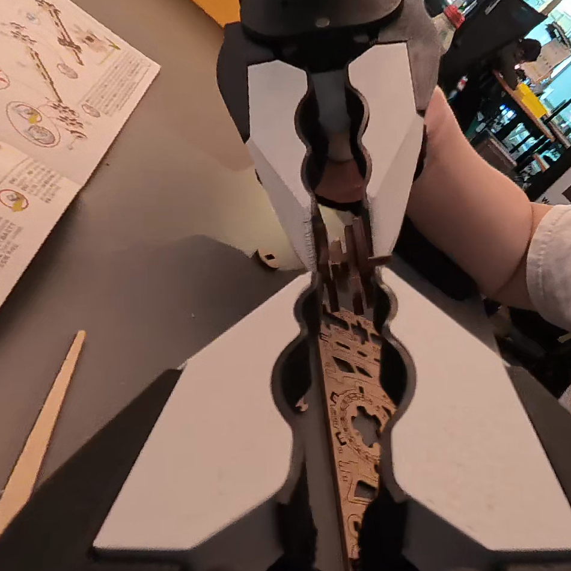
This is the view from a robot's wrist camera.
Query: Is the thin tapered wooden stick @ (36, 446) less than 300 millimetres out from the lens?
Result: Yes
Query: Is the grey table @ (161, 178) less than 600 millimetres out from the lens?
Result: Yes
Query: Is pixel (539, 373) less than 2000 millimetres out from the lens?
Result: Yes
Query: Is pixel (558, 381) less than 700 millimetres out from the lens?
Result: No
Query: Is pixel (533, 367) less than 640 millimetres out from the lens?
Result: No
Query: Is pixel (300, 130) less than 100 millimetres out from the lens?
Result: No
